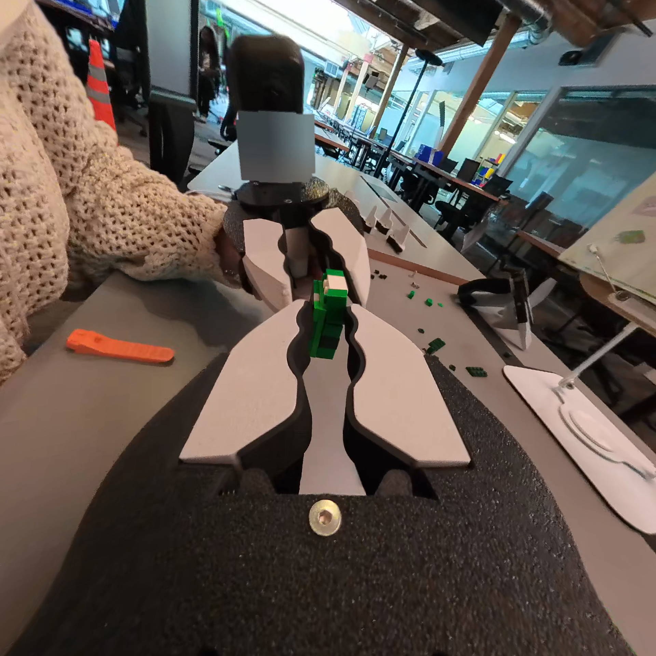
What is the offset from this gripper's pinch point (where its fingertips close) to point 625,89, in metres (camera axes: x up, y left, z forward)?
(3.013, -3.757, 3.337)

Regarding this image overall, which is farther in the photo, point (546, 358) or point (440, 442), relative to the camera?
point (546, 358)

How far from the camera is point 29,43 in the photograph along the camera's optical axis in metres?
0.186

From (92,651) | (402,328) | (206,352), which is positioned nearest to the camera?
(92,651)

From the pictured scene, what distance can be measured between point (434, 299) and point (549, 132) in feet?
19.259

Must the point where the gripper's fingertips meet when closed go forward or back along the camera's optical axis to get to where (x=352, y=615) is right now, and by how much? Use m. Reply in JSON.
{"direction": "back", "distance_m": 0.104}

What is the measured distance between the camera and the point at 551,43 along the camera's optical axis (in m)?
4.449

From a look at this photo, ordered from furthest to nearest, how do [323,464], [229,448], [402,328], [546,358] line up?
[546,358] > [402,328] > [323,464] > [229,448]

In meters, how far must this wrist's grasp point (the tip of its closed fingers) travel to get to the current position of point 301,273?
0.105

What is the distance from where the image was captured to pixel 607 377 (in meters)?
2.090

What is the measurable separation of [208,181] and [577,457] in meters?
0.754

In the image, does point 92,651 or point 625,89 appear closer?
point 92,651

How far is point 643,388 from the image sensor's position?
2.568m

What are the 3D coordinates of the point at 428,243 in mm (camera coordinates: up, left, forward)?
(252, -301, 825)

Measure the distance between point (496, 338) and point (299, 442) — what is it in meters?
0.555

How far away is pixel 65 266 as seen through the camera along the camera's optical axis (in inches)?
8.74

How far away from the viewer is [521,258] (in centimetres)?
450.1

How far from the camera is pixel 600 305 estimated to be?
145.8 centimetres

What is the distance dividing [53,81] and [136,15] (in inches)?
15.17

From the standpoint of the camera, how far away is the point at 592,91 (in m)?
3.877

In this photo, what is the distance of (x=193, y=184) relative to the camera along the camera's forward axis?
52.4cm

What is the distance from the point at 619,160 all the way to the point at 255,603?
212.90 inches

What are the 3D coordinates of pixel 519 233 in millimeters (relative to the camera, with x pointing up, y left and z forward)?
(656, -1325, 1905)

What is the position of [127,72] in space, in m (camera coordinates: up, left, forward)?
(2.468, 1.934, 2.656)

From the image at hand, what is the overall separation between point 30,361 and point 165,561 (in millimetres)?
245

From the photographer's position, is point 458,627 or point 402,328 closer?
point 458,627

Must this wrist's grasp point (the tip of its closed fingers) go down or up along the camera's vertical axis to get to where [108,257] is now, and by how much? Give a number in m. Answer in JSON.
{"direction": "up", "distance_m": 0.060}
